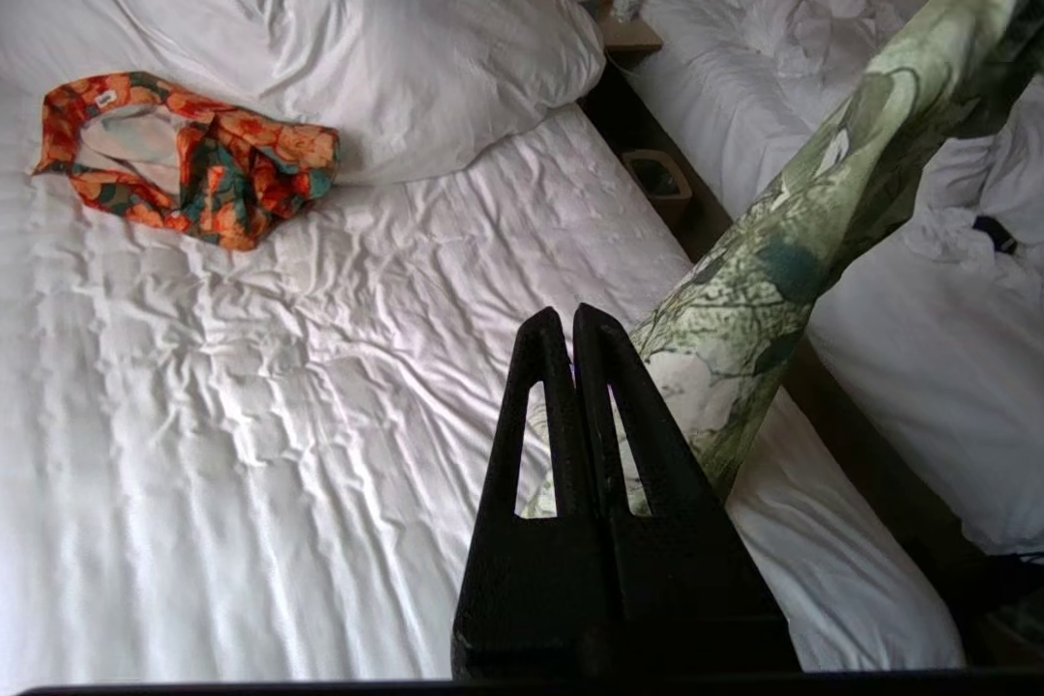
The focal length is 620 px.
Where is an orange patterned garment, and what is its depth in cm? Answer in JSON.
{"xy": [183, 162], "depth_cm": 88.6}
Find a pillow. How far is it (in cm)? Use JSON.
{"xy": [431, 75], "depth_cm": 104.1}
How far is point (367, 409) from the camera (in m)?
0.832
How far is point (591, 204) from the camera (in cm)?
117.6
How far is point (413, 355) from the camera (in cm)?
90.1
